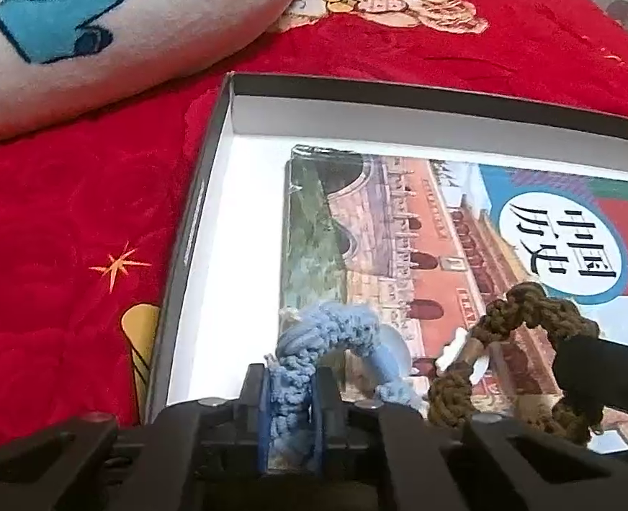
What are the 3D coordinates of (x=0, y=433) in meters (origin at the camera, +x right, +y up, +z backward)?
(-0.112, -0.065, -0.162)

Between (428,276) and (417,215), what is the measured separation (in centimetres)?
3.9

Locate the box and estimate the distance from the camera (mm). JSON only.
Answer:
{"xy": [454, 97], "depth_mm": 297}

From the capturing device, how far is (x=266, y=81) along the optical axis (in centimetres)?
28.9

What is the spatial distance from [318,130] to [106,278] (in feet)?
0.479

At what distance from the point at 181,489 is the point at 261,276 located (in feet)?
0.533

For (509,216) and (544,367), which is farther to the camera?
(509,216)

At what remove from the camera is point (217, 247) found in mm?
237

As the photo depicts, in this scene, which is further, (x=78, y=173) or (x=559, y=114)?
(x=559, y=114)

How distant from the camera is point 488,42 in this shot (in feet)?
1.462

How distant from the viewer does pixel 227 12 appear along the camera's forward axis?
12.72 inches

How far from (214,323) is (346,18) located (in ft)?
1.156

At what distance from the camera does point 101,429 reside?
0.287 ft

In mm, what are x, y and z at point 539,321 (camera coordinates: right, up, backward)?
(85, -25, -190)

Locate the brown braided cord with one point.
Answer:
[520,312]

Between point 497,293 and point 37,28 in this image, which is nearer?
point 497,293

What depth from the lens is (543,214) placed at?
0.277 metres

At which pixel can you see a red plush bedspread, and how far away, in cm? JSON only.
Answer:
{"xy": [7, 310], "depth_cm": 20.1}

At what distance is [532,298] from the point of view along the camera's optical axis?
0.194 meters

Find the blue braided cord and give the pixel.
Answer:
[333, 345]

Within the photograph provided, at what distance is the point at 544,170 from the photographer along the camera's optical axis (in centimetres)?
30.2
